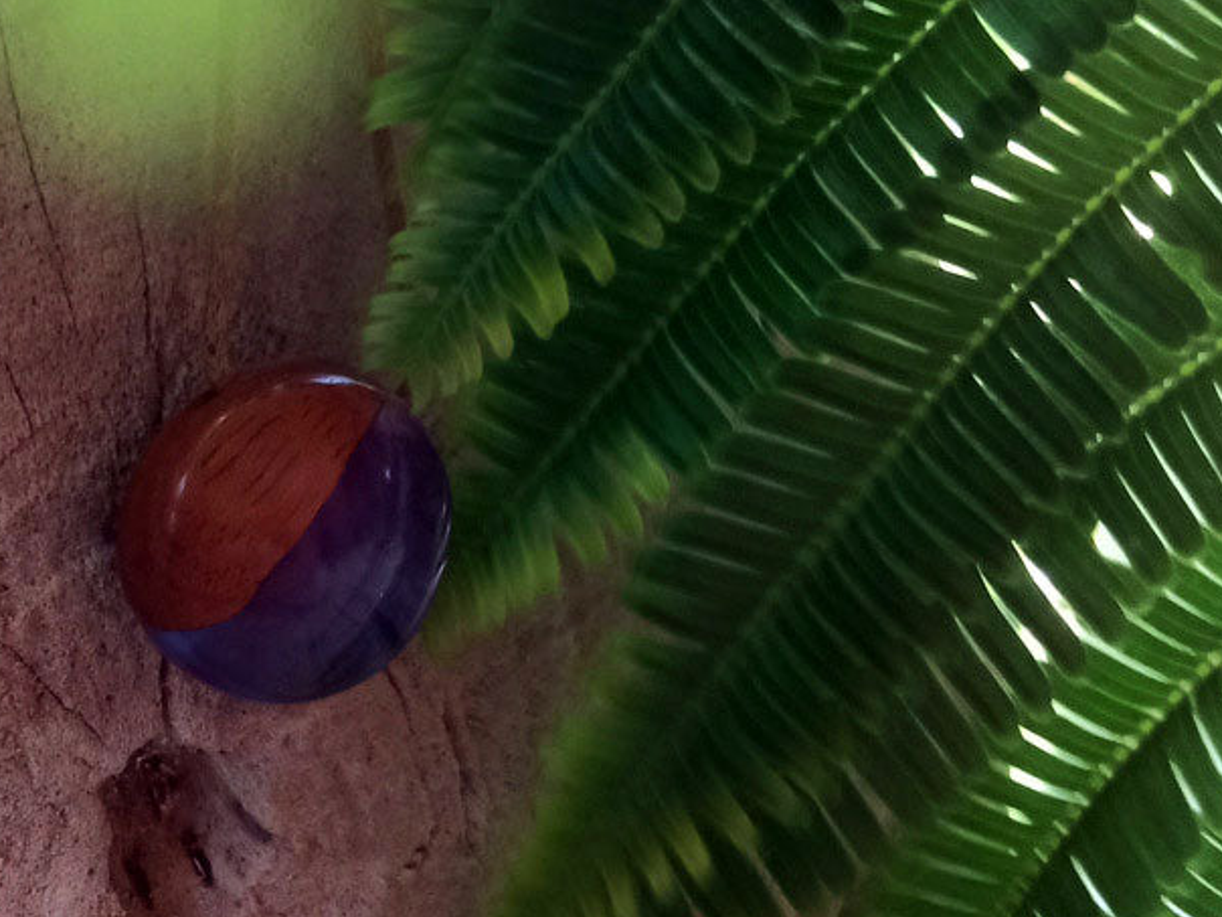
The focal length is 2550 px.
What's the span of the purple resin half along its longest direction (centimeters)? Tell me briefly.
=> It measures roughly 2.3 centimetres.
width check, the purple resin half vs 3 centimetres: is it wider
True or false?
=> false
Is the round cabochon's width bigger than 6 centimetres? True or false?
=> false
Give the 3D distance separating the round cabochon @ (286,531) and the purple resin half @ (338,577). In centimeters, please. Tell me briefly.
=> That's roughly 0.5 centimetres.
